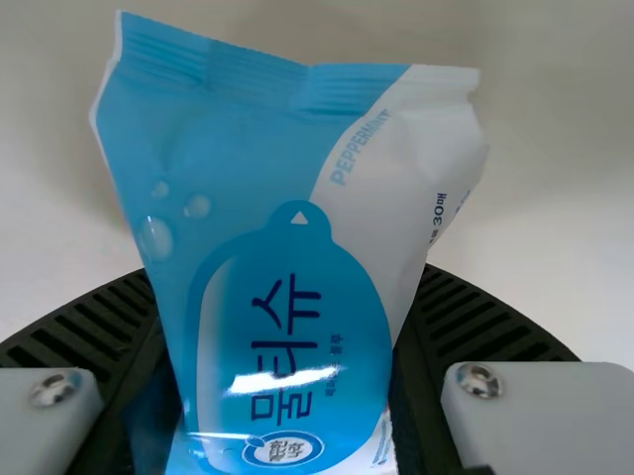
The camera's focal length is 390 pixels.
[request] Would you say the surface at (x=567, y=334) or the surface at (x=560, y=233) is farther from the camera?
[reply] surface at (x=567, y=334)
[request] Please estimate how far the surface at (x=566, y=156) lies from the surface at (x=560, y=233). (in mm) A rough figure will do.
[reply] 35
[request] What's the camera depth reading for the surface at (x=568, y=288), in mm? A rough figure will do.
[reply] 182
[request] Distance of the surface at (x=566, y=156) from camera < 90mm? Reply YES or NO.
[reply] NO.
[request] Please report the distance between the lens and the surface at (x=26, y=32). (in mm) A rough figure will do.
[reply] 97
